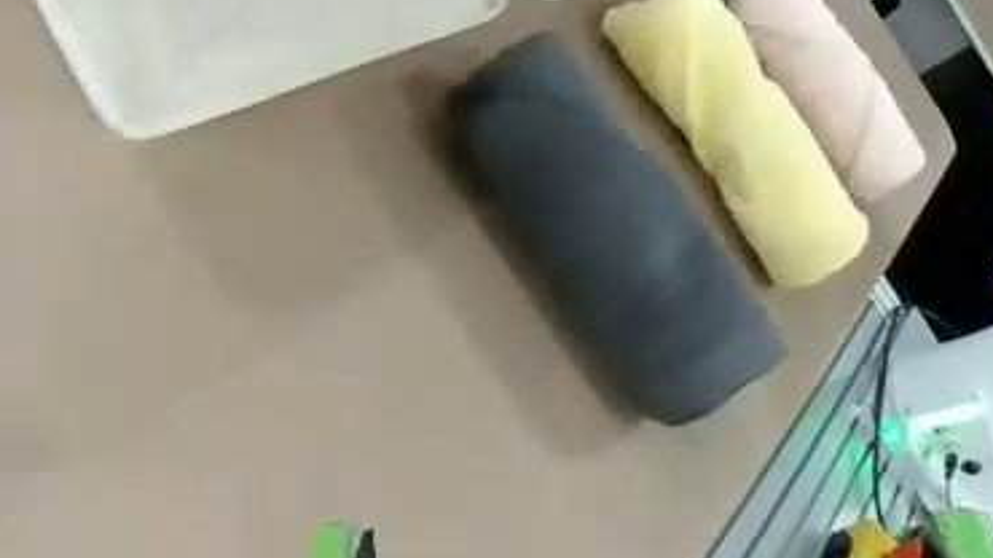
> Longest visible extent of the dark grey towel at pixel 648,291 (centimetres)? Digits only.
20.5
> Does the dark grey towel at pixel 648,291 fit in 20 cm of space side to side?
Yes.
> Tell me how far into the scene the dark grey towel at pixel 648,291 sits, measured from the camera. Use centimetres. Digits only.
47.3
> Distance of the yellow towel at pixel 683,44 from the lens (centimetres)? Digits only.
61.2
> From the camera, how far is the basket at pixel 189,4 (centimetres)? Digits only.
33.2
